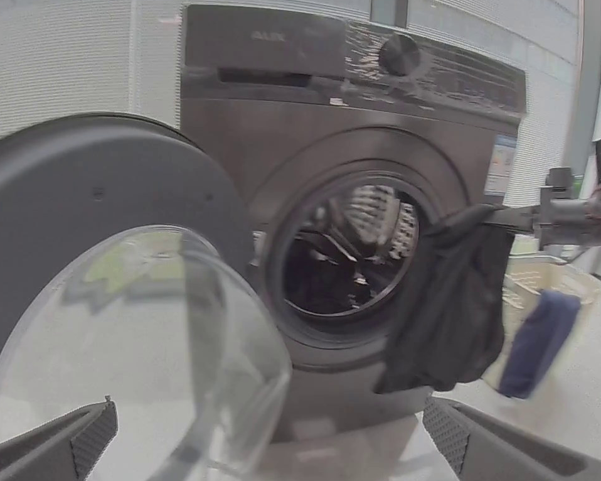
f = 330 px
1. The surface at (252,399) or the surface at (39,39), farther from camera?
The surface at (39,39)
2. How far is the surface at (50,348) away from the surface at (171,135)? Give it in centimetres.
18.1 cm
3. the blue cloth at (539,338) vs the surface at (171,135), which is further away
The blue cloth at (539,338)
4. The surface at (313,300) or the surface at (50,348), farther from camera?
The surface at (313,300)
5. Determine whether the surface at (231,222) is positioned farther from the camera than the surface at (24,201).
Yes
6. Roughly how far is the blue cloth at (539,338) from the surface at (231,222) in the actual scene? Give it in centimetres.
84.2 cm
